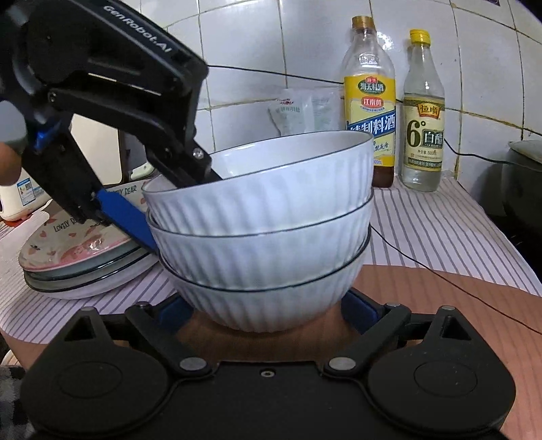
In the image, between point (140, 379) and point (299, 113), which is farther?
point (299, 113)

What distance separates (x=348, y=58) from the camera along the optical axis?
0.991 feet

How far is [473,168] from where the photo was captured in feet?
1.07

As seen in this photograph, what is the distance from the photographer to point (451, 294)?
0.14m

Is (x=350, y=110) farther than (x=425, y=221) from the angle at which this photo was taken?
Yes

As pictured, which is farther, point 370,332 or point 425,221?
point 425,221

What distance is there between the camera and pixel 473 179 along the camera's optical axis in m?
0.34

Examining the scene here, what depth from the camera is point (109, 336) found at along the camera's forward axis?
0.06m

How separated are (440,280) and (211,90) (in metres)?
0.45

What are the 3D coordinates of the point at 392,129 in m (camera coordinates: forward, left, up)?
(0.298, -0.174, 0.147)

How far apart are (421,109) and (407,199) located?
13.7 centimetres

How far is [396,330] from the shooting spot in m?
0.07

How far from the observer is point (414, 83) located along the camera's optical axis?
27.2 centimetres

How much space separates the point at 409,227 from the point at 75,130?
2.269ft

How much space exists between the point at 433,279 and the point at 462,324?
11.0 cm

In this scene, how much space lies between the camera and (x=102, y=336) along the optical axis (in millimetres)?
62

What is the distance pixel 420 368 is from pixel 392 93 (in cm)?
35.2

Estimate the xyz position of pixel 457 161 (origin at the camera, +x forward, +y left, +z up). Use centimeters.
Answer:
(33.6, -33.2, 12.9)

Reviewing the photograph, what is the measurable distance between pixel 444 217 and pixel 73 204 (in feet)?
1.10

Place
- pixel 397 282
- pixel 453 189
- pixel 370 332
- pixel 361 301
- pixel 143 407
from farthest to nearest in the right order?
pixel 453 189 → pixel 397 282 → pixel 361 301 → pixel 370 332 → pixel 143 407

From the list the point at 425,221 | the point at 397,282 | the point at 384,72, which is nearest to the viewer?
the point at 397,282

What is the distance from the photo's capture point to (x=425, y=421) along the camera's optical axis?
0.03m

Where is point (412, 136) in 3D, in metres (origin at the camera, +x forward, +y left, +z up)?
(0.299, -0.207, 0.142)
